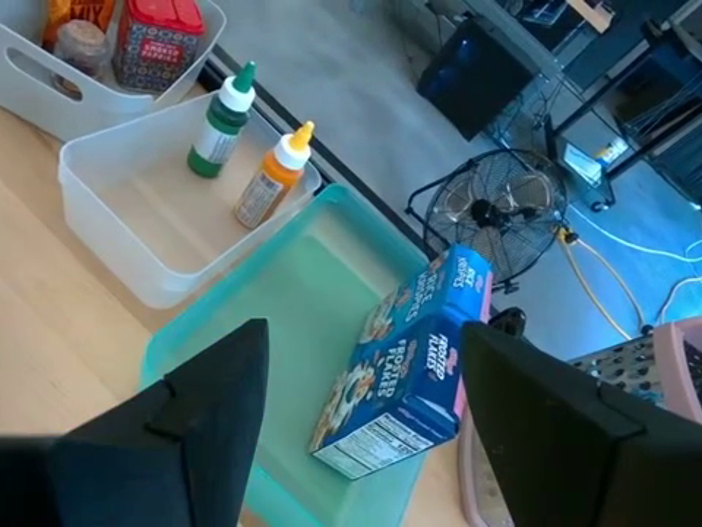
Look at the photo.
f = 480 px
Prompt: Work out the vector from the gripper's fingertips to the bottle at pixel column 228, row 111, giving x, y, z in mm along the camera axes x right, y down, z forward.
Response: (-92, -143, 290)

